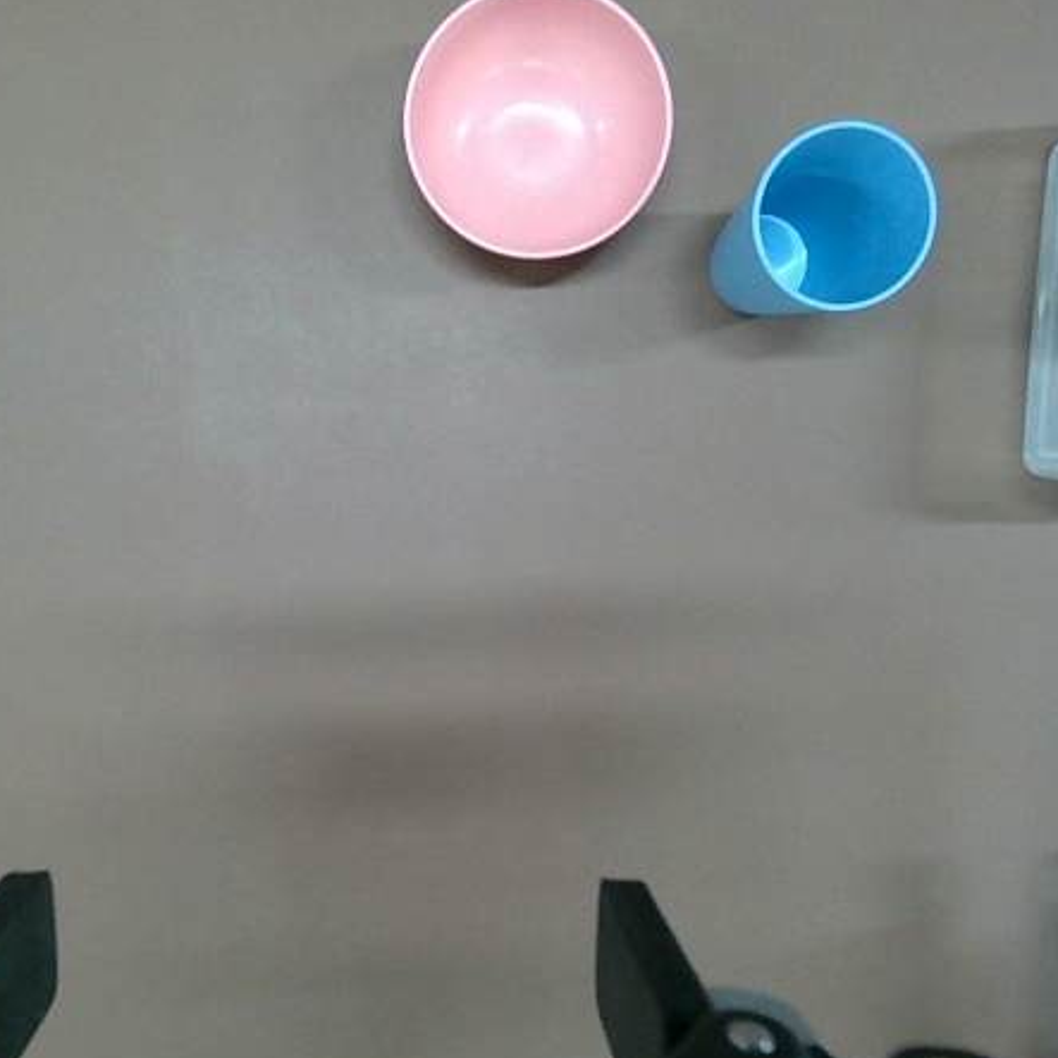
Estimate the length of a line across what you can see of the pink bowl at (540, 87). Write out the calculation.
Physical span ≈ 13.6 cm
Opposite edges: (404, 121), (672, 121)
Apparent span = 672 − 404 = 268 px
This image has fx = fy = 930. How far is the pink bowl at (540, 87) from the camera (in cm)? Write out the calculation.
Distance = focal length × physical span / apparent span = 930 × 13.6 / 268 = 47.2 cm
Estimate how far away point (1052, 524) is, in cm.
53.3
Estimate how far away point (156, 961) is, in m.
0.574
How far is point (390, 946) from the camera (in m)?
0.570
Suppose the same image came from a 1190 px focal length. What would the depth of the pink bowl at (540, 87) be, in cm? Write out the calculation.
Distance = focal length × physical span / apparent span = 1190 × 13.6 / 268 = 60.4 cm
